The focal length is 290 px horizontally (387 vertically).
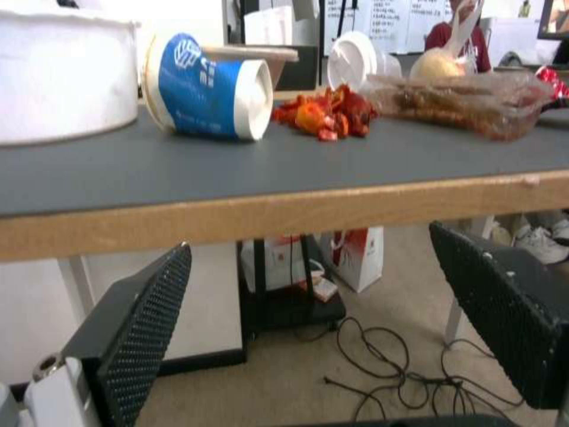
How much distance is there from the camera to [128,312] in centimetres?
7.8

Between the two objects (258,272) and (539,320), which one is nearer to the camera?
(539,320)

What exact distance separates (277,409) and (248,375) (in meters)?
0.146

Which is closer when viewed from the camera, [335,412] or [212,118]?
[212,118]

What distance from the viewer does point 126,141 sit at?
0.931 feet

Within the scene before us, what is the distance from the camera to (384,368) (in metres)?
1.020

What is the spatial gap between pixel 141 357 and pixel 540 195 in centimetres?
26.1

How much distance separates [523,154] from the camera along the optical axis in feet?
0.791

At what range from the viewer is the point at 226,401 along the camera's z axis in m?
0.917

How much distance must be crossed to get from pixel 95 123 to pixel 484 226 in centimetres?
108.2

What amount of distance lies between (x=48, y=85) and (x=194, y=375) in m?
0.897

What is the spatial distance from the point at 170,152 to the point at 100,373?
0.681 ft

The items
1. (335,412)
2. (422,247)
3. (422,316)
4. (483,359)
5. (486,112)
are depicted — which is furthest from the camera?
(422,247)

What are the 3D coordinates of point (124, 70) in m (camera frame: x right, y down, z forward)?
(-0.178, -0.120, 0.315)

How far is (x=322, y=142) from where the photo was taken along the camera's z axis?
0.275m

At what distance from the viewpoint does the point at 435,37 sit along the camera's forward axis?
201.1 cm

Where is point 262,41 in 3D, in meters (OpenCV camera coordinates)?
(-0.054, -0.308, 0.673)

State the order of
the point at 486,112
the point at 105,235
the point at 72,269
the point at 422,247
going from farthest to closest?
the point at 422,247
the point at 72,269
the point at 486,112
the point at 105,235

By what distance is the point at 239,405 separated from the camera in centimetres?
91.1

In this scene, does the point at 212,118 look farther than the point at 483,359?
No

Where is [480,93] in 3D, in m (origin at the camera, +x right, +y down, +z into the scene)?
(0.198, -0.092, 0.288)

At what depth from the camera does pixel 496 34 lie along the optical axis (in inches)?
103.83

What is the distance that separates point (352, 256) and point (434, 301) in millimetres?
401
